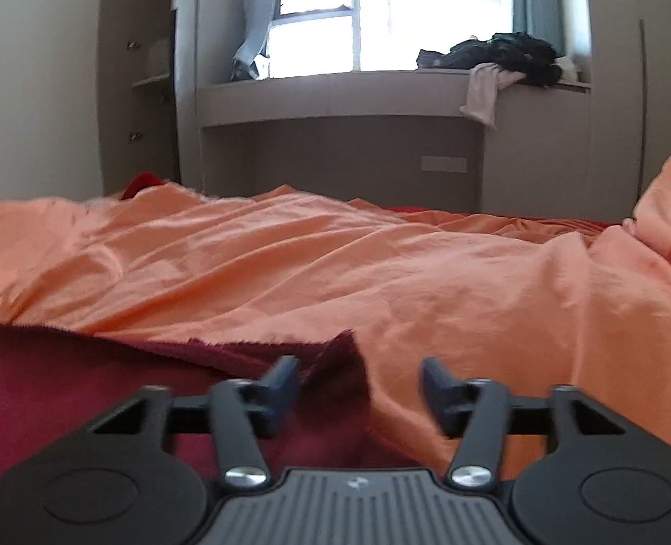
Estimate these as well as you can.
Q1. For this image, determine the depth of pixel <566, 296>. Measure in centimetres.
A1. approximately 22.6 cm

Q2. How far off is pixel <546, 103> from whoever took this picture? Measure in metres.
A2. approximately 1.286 m

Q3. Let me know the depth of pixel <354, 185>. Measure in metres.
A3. approximately 2.217 m

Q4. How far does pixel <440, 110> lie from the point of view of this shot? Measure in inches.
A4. approximately 56.9 in

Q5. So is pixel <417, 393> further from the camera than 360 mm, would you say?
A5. no

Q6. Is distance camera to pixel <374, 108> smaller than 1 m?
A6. no

